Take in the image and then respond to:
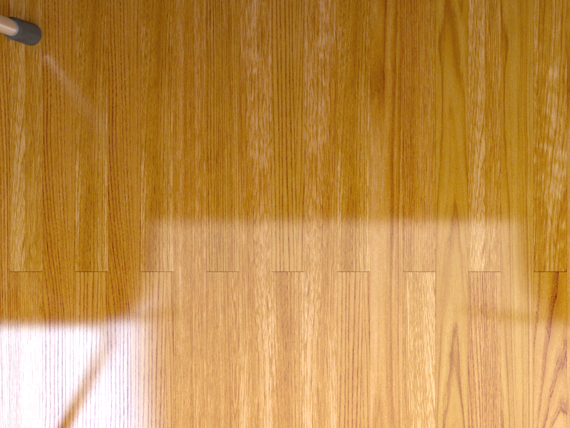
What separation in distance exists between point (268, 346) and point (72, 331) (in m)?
0.16

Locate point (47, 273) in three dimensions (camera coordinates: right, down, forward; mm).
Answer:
(-189, 47, 392)

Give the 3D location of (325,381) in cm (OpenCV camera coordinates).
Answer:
(3, 13, 39)

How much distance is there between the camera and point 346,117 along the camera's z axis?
393 millimetres

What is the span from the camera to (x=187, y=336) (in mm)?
393

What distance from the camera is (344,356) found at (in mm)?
392

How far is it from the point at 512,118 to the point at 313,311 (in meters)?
0.22

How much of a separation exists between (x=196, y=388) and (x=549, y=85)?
0.37m

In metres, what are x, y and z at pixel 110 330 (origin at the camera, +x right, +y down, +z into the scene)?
(-0.14, 0.09, 0.39)

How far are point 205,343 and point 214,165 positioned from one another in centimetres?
14

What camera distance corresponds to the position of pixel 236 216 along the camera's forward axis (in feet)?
1.29

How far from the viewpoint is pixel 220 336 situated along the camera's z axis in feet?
1.29

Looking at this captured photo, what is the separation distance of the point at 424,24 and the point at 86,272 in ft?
1.09

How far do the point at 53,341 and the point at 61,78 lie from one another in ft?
0.68

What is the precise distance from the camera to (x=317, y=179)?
0.39 meters

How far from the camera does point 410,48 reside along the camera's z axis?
1.29 feet

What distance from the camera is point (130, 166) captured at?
1.29ft

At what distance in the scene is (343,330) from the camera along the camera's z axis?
39 centimetres
